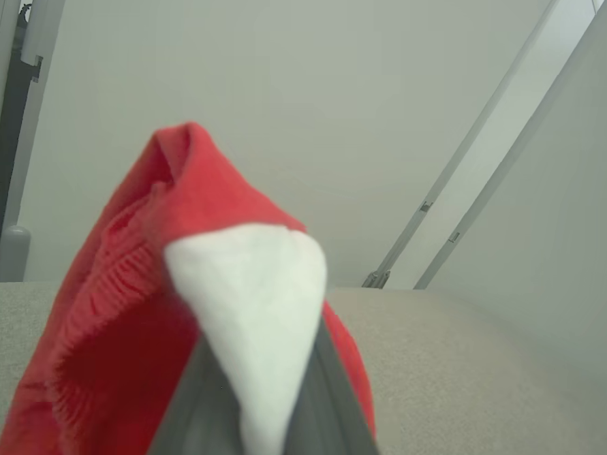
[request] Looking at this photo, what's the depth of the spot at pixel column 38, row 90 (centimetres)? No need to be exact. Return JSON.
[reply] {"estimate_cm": 40}
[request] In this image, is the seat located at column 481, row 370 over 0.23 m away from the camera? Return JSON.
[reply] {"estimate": true}
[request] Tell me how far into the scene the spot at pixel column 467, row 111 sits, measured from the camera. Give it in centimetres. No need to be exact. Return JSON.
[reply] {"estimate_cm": 105}
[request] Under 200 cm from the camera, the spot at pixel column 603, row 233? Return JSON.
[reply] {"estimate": true}
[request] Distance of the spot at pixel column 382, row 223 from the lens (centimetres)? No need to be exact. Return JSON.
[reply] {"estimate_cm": 111}
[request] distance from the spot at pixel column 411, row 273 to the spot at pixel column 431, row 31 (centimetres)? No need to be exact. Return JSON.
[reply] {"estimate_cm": 79}
